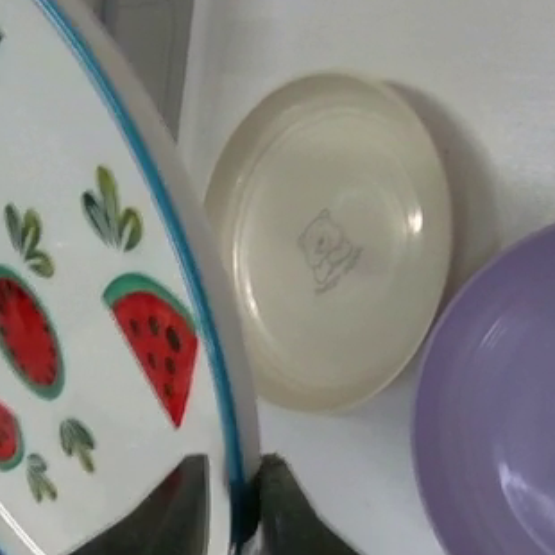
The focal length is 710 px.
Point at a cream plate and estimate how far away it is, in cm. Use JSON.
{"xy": [328, 196], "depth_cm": 42.5}
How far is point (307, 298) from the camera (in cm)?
44.3
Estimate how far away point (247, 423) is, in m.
0.135
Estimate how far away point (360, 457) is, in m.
0.422
